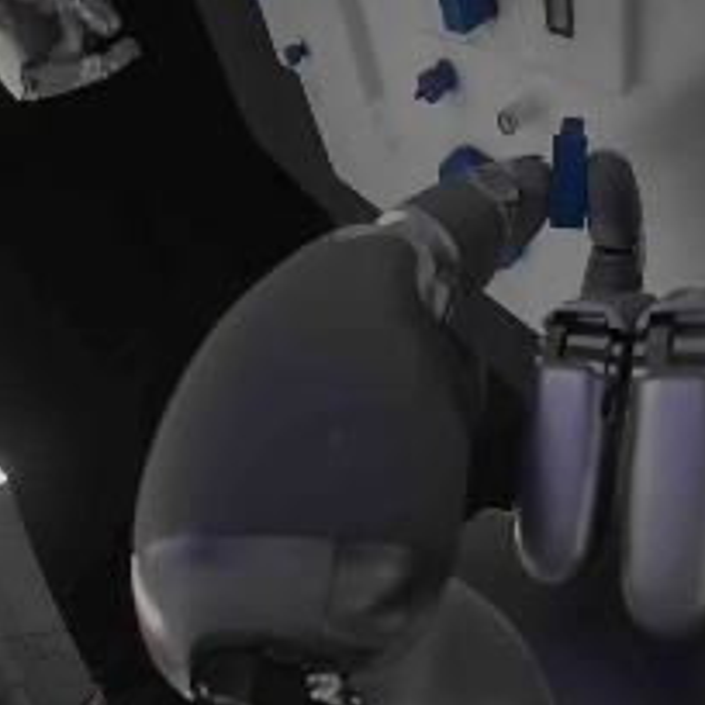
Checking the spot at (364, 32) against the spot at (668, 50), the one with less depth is the spot at (668, 50).
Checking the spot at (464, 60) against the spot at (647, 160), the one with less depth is the spot at (647, 160).
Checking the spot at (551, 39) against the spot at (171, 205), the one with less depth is the spot at (551, 39).
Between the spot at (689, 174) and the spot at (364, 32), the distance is 20 cm.
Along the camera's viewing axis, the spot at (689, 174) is 12 cm out.
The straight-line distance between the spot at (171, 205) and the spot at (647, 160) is 163 cm.
